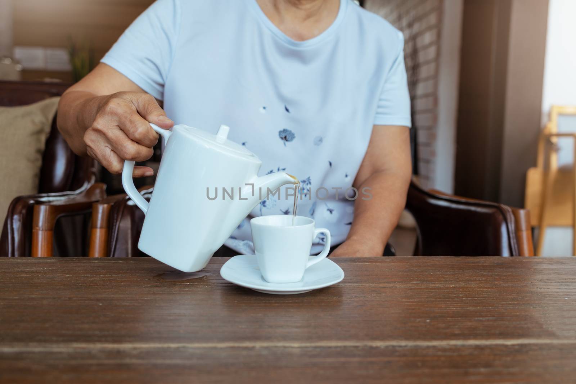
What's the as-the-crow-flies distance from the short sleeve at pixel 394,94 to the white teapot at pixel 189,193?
71 cm
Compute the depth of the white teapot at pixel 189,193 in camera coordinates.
84 cm
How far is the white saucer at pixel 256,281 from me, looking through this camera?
87 cm
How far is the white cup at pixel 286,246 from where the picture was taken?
85 cm
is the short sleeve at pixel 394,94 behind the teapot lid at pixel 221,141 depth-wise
yes
